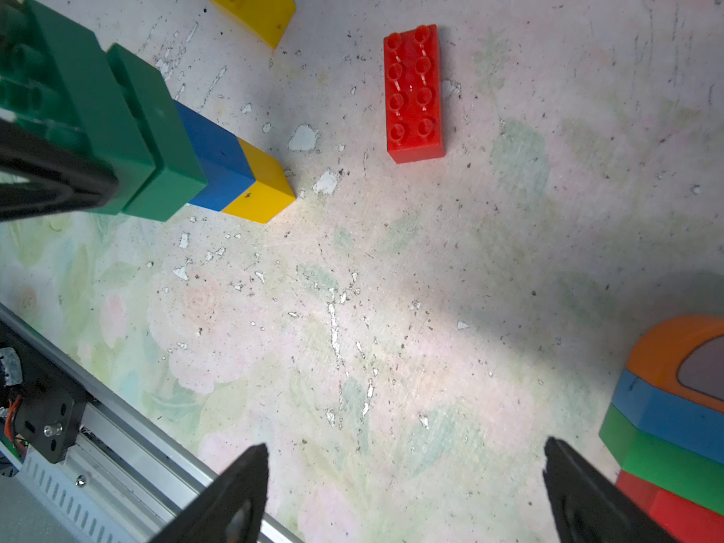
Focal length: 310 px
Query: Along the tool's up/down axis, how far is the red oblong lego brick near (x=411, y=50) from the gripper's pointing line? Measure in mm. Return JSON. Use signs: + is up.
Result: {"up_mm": 120}
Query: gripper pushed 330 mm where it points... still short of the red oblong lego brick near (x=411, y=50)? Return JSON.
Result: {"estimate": false}
